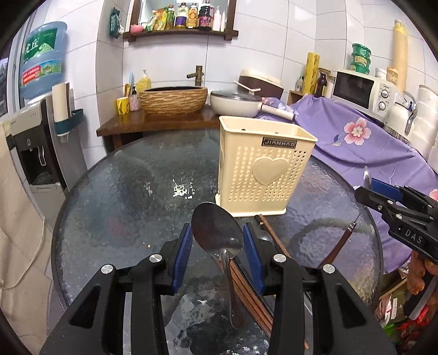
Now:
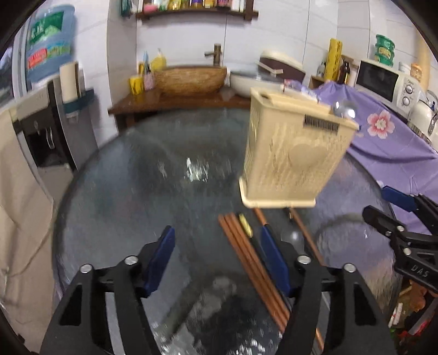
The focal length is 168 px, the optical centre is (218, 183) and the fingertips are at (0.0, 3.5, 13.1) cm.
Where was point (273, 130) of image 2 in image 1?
[236, 150]
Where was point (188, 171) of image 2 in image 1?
[172, 188]
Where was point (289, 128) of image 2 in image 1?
[250, 148]
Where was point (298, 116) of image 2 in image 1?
[257, 137]
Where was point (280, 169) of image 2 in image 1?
[246, 183]
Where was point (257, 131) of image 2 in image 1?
[224, 152]
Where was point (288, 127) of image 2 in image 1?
[249, 147]
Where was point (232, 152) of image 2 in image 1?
[211, 170]
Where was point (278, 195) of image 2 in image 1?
[248, 207]
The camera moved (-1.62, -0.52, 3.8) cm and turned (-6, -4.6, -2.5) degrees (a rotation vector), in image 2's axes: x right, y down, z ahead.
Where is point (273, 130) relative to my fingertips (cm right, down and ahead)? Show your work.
Match in image 1: (236, 150)
Lens distortion: too large to triangulate
Estimated depth ≈ 16.3 cm
Right of the camera ≈ 5.7 cm
Down from the camera ≈ -5.6 cm
Offset = (right, down, depth) - fingertips = (5.7, -5.6, 16.3) - (0.0, 3.5, 13.1) = (5.7, -9.1, 3.2) cm
Would closing now pinch that exact spot? no
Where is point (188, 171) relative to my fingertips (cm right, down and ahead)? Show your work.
Match in image 1: (172, 188)
Lens distortion: small
Corrected for the turn = (172, 188) rotated by (6, 4.6, 2.5) degrees = (186, 169)
Parallax in x = 186 - 188 = -2 px, too small to triangulate
Estimated depth ≈ 30.6 cm
Right of the camera ≈ -5.6 cm
Down from the camera ≈ -2.3 cm
Offset = (right, down, depth) - fingertips = (-5.6, -2.3, 30.6) - (0.0, 3.5, 13.1) = (-5.6, -5.8, 17.5) cm
Would closing now pinch that exact spot? no
